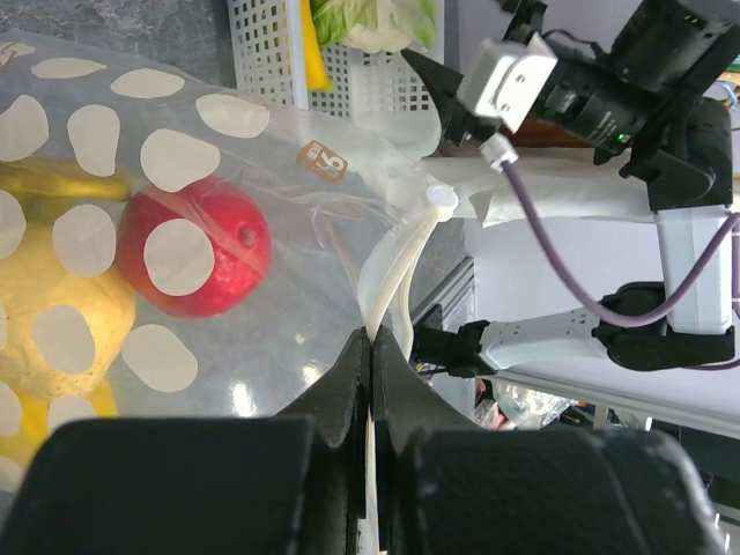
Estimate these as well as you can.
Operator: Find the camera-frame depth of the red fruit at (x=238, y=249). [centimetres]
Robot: 19.1 cm
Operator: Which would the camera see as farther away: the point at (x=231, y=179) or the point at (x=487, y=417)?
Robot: The point at (x=487, y=417)
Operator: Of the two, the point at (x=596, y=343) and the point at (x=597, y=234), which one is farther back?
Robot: The point at (x=597, y=234)
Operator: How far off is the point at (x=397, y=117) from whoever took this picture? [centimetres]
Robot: 54.5 cm
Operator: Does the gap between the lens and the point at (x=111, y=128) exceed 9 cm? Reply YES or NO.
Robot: YES
